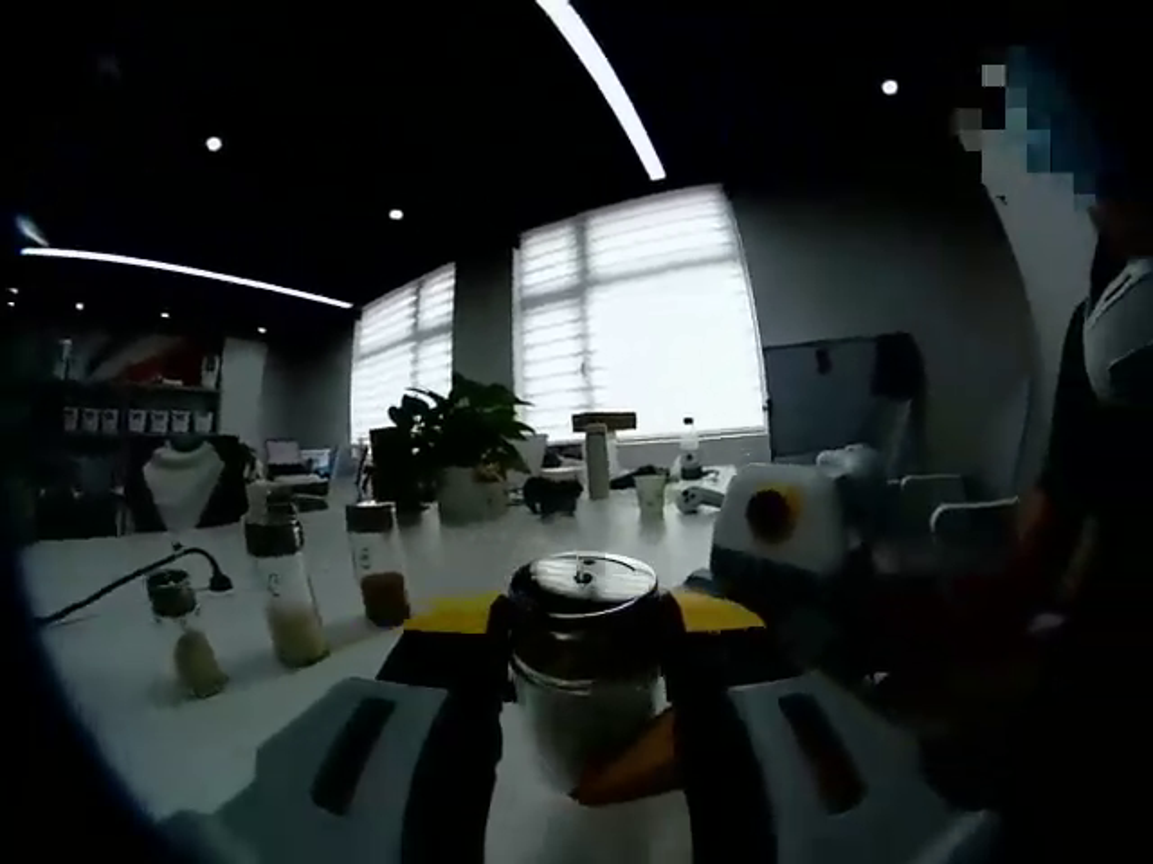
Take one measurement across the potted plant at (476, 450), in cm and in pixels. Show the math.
True span ≈ 32.6 cm
Edges: (448, 394), (506, 508)
Apparent span = √((506 - 448)² + (508 - 394)²) = 128 px
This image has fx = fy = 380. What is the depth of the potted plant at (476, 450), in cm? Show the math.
Distance from the camera = focal length × true span / apparent span = 380 × 32.6 / 128 = 96.8 cm
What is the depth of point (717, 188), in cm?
216.6
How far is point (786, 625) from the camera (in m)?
0.133
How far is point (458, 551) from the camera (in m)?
0.590
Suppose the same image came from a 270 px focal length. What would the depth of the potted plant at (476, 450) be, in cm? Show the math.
Distance from the camera = focal length × true span / apparent span = 270 × 32.6 / 128 = 68.8 cm
